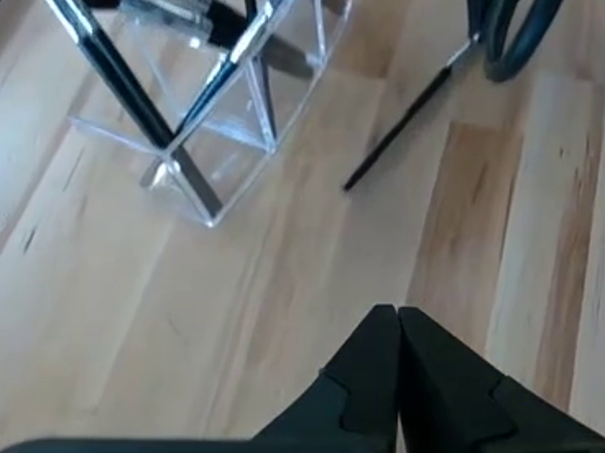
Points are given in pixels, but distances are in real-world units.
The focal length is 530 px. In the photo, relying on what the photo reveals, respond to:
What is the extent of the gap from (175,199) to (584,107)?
0.245 meters

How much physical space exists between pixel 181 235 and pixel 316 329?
9.2cm

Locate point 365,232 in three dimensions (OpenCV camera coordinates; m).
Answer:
(0.035, 0.003, 0.288)

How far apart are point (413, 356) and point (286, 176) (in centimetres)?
23.2

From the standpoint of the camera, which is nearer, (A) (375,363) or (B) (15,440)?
(A) (375,363)

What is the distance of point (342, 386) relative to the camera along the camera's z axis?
0.069m

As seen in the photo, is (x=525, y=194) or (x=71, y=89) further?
(x=71, y=89)

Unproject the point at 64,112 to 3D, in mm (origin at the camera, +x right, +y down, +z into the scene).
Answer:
(-145, -70, 345)

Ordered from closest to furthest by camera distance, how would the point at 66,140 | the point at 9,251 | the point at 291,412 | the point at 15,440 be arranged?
the point at 291,412, the point at 15,440, the point at 9,251, the point at 66,140

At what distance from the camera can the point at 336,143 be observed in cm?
31.3

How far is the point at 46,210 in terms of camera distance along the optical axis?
0.318 metres

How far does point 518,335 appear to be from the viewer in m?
0.255

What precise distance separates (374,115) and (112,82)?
5.68 inches

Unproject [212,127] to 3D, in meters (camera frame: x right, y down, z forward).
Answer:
(-0.052, -0.059, 0.324)

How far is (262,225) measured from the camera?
0.298 m

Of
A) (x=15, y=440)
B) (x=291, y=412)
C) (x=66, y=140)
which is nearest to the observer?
(x=291, y=412)

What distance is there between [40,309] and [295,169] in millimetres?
155

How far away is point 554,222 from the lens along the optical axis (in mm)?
276

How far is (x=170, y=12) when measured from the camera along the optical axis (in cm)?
26.7

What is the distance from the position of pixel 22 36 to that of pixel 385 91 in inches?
9.65

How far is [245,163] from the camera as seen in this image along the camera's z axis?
31.4 centimetres

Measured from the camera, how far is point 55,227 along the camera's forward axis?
313 millimetres

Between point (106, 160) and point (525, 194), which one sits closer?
point (525, 194)
